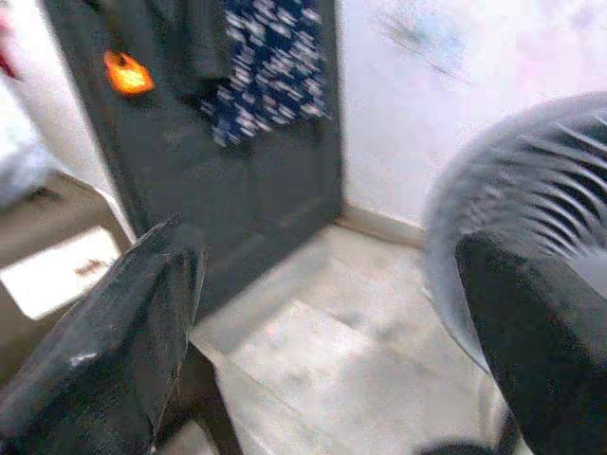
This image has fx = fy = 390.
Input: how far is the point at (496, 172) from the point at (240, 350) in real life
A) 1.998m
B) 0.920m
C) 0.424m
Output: B
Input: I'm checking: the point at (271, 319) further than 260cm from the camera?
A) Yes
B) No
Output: B
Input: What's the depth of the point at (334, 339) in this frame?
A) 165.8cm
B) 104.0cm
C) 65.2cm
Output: B
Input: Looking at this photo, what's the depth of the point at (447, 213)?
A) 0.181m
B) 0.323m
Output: B
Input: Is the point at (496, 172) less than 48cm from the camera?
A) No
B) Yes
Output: B
